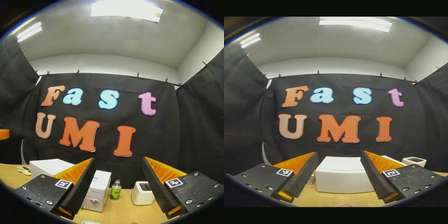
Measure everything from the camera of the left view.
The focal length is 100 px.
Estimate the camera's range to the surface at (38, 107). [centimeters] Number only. 93.6
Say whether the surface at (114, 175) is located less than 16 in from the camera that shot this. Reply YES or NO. NO
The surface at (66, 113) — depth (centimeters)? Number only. 90.4
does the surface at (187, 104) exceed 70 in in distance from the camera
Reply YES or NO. NO
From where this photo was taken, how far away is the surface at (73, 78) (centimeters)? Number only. 109.6
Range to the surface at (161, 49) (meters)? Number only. 1.493
